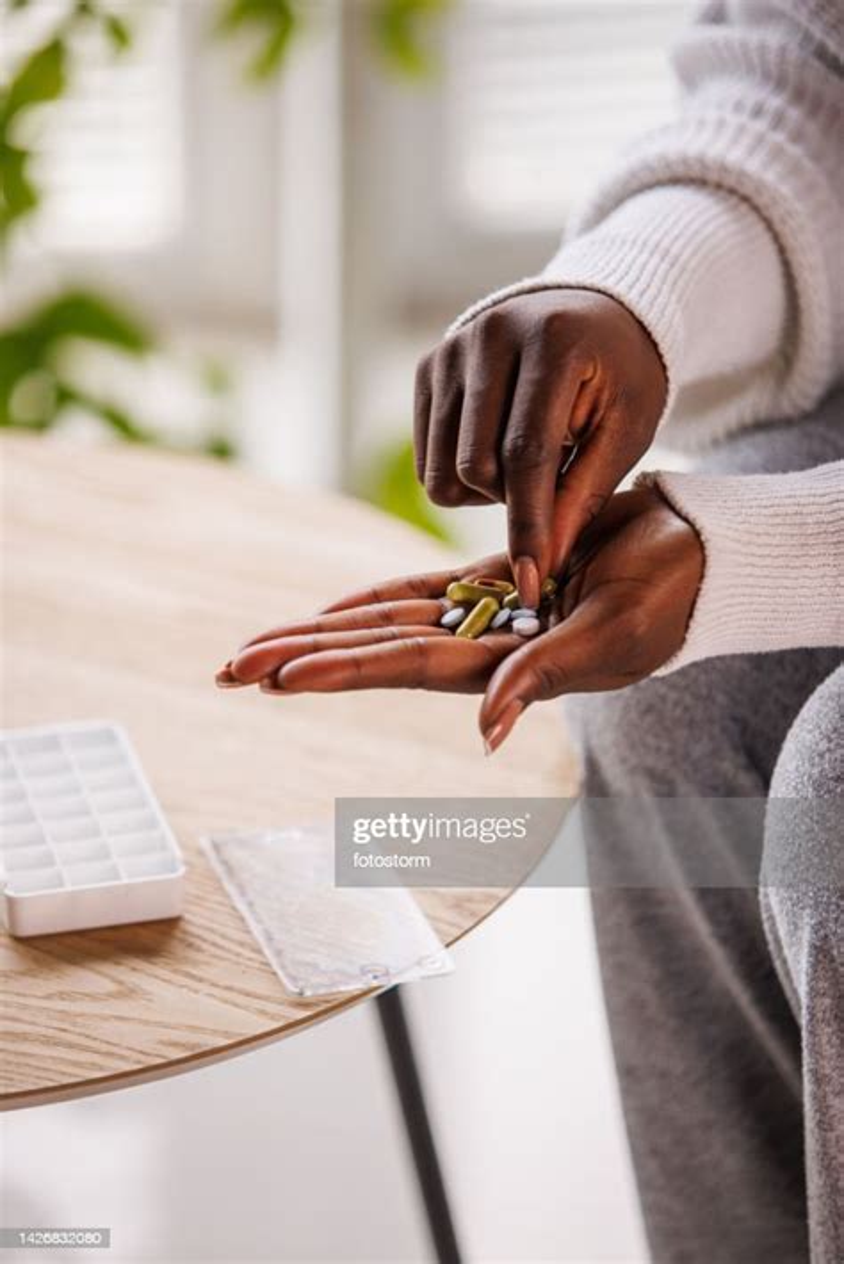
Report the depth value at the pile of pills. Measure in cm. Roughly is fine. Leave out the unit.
97
